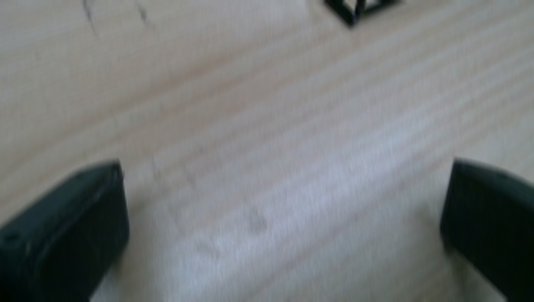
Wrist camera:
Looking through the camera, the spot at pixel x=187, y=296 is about 89 millimeters away.
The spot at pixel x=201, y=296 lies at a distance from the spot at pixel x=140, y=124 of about 62 millimeters.
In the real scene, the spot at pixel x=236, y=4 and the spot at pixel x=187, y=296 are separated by 119 millimeters, point to point.
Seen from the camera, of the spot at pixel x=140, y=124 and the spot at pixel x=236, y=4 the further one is the spot at pixel x=236, y=4.
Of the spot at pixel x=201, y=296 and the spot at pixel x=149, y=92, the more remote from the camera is the spot at pixel x=149, y=92.
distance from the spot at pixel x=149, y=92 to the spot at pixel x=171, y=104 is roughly 10 millimeters
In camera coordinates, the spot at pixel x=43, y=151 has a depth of 107 millimeters.
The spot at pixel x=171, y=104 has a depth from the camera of 117 millimeters.
